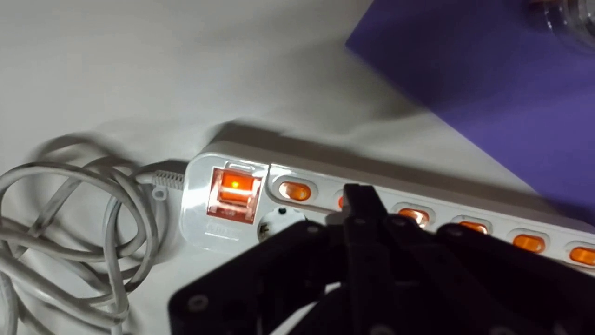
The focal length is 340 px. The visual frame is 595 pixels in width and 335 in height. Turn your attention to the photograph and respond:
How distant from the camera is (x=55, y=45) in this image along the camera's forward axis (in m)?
0.245

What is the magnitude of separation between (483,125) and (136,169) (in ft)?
0.881

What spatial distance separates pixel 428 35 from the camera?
23.6 centimetres

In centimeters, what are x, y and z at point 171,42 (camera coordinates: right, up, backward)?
(-9.1, 9.0, -24.2)

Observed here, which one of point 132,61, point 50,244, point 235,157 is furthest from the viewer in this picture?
point 50,244

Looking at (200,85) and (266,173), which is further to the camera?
(200,85)

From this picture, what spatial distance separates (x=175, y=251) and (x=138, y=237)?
0.104 ft

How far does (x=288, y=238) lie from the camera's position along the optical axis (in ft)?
0.376

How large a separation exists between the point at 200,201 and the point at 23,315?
210mm

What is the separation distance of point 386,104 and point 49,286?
0.244 metres

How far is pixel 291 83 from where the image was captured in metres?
0.249

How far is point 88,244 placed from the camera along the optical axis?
292mm

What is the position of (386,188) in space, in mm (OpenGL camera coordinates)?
(60, -13, -234)

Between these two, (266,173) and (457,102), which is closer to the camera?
(266,173)

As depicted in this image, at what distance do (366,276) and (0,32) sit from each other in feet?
0.994

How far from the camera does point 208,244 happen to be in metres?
0.243

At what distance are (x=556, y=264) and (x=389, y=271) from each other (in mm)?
55

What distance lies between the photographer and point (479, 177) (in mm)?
265

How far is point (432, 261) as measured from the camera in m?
0.097

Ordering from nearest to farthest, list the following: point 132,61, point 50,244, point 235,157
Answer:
1. point 235,157
2. point 132,61
3. point 50,244

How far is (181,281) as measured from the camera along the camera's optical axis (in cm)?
29.9

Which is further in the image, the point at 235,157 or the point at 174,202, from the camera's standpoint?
the point at 174,202

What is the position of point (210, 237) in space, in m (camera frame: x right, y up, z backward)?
(-0.063, -0.048, -0.241)
